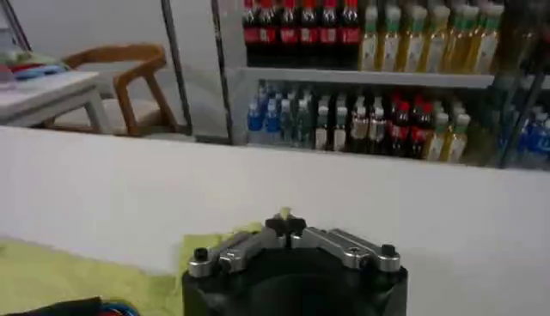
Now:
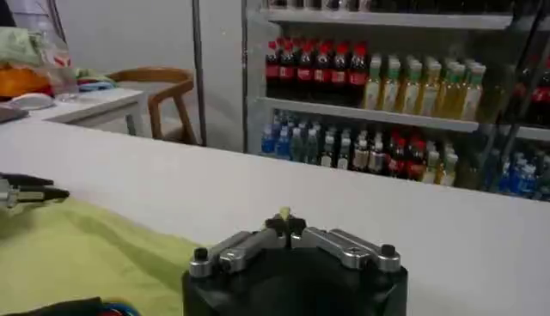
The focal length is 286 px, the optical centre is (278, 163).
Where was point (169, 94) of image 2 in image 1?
[138, 74]
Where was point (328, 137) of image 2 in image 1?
[322, 108]
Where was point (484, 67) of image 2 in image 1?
[501, 7]
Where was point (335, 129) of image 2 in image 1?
[329, 97]
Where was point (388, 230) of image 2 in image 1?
[422, 252]
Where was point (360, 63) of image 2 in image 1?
[353, 16]
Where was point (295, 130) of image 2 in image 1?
[284, 102]
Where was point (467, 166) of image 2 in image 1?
[479, 126]
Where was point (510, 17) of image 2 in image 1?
out of view
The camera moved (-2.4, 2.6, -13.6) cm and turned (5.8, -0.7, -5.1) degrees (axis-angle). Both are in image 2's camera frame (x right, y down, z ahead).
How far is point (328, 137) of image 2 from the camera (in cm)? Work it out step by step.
Match in image 1: (322, 108)
Lens distortion: small
Corrected for the turn = (322, 108) rotated by (-5.8, 0.7, 5.1) degrees = (328, 142)
Shift in y = 142 - 137 = 5 px, too small to triangulate
Depth by eye: about 128.6 cm
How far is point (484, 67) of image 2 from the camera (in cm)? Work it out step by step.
Match in image 1: (501, 7)
Lens distortion: small
Corrected for the turn = (501, 7) rotated by (-5.8, 0.7, 5.1) degrees = (508, 61)
Shift in x = 508 - 484 = 24 px
Pixels from centre = 508 - 278 = 230 px
Depth = (focal length * move right - pixels from centre * move ahead) / shift = (286 * (-2.4) - 230 * (-13.6)) / 24 = (-686.4 - (-3128)) / 24 = 2441.6 / 24 = 101.7 cm
